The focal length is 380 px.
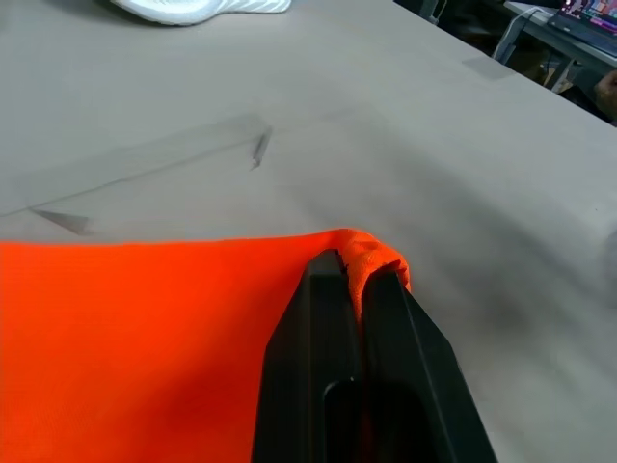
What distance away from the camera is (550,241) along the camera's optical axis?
291 millimetres

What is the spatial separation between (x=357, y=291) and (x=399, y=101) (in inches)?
14.27

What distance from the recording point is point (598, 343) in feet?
0.749

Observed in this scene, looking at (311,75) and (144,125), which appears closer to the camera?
(144,125)

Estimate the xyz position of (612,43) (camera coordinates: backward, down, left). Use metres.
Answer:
(-1.137, -0.579, -0.924)

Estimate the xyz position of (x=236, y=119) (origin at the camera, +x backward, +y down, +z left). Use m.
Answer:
(-0.292, -0.089, 0.055)

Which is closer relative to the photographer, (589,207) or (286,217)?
(286,217)

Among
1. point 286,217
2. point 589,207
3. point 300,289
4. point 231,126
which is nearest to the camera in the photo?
point 300,289

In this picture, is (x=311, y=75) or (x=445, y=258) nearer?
(x=445, y=258)

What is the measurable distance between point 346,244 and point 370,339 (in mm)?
37

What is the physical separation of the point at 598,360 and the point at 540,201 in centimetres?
15.3

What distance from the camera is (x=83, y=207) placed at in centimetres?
20.0

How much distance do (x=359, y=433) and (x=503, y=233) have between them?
26.2 centimetres

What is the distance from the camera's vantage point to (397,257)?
0.080 meters

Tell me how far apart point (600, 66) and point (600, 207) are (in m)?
1.036

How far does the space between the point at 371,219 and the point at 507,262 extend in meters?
0.099

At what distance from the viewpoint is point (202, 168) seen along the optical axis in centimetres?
24.5

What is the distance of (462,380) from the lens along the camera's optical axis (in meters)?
0.060

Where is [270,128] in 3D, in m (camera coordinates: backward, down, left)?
(-0.295, -0.082, 0.029)

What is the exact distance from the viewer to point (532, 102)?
51.0 cm

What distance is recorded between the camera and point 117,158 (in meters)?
0.231

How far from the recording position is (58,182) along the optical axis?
8.14 inches

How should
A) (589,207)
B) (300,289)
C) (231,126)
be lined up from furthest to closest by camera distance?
(589,207) → (231,126) → (300,289)
